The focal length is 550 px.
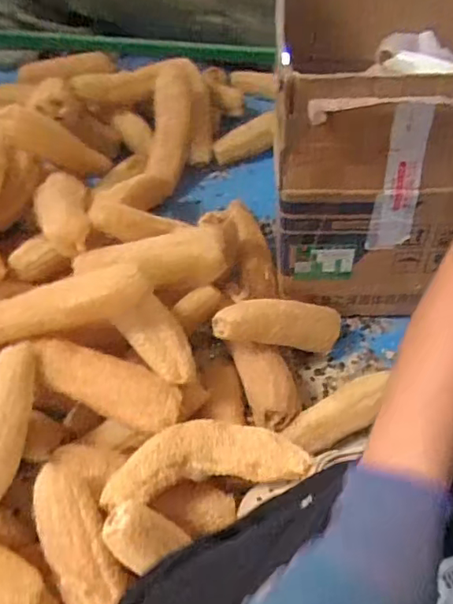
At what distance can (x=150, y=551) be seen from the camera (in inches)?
23.53

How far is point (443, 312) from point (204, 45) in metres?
1.200

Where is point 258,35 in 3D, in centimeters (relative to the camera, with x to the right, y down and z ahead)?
(8.9, -65.8, 144.8)

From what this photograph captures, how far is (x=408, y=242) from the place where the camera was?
0.794 m

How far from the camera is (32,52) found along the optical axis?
60.86 inches

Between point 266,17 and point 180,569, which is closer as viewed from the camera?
point 180,569

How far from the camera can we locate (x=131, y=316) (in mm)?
753

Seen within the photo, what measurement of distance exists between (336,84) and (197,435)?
451 mm

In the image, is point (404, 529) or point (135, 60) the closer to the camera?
point (404, 529)

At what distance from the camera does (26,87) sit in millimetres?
1393

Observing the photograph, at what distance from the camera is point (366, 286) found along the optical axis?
877 mm

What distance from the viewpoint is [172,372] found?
2.490 feet

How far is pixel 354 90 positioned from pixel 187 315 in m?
0.424

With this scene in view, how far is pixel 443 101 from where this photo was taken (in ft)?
2.037

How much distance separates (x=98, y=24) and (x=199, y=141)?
1.843 ft

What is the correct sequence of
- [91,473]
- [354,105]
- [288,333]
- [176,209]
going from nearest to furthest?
[354,105], [91,473], [288,333], [176,209]

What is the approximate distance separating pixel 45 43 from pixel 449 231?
1180mm

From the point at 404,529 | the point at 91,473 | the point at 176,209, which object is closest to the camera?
the point at 404,529

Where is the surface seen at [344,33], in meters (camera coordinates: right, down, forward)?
(0.189, -0.416, 0.892)

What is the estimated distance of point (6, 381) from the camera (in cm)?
70.8

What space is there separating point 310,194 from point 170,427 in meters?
0.357

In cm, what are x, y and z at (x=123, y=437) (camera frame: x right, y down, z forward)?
(-14.2, 19.2, 77.5)

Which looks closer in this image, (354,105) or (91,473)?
(354,105)
